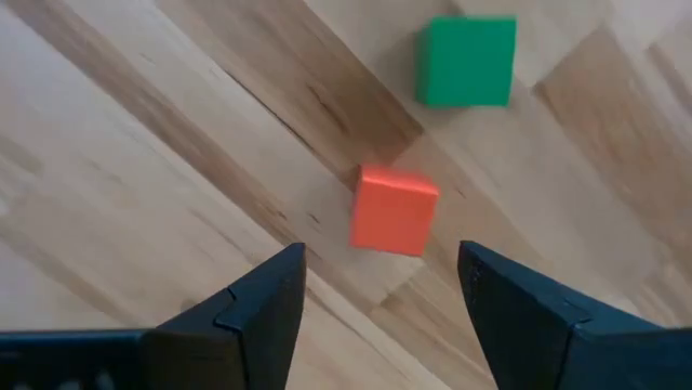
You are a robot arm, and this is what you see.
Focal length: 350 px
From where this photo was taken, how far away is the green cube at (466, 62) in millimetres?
122
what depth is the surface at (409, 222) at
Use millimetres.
140
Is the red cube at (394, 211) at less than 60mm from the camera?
nope
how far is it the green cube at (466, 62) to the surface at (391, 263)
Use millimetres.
100
